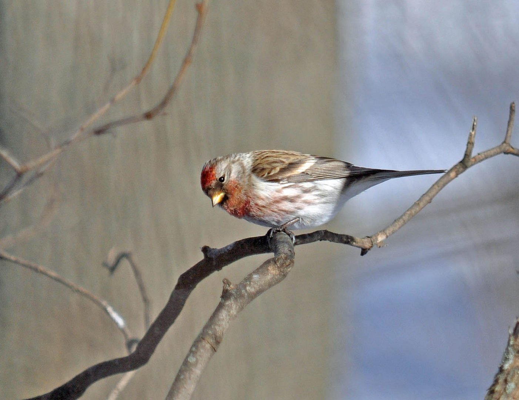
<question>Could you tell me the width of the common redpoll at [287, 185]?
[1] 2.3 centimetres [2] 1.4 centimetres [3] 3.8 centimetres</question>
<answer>[3]</answer>
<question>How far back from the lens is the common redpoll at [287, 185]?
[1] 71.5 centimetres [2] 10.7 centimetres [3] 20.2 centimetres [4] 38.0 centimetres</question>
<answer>[4]</answer>
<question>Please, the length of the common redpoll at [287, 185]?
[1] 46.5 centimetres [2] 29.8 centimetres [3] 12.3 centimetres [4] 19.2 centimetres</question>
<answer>[3]</answer>
